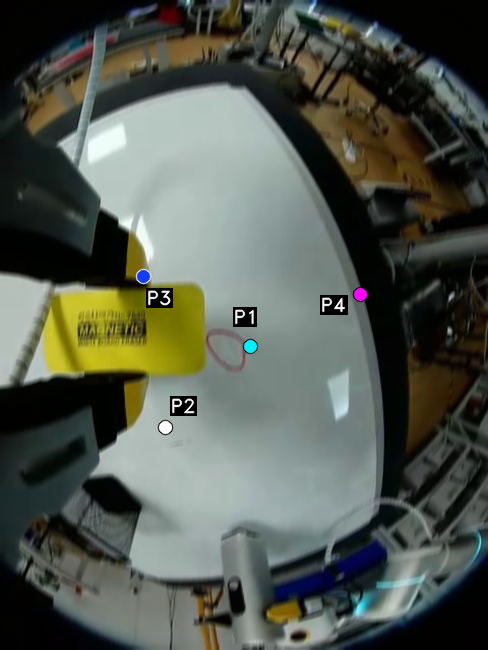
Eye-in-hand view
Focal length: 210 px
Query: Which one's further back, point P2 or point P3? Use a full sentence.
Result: Checking point P2 against point P3, the farther from the camera turns out to be point P2.
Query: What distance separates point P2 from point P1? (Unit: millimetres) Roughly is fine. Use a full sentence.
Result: Taking depth into account, point P2 and point P1 are 118 millimetres apart.
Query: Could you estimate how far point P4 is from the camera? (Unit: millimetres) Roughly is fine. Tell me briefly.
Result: Point P4 is at a depth of 209 millimetres.
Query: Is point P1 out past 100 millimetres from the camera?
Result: Yes
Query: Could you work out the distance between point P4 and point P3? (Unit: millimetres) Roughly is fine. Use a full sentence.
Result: Taking depth into account, point P4 and point P3 are 214 millimetres apart.
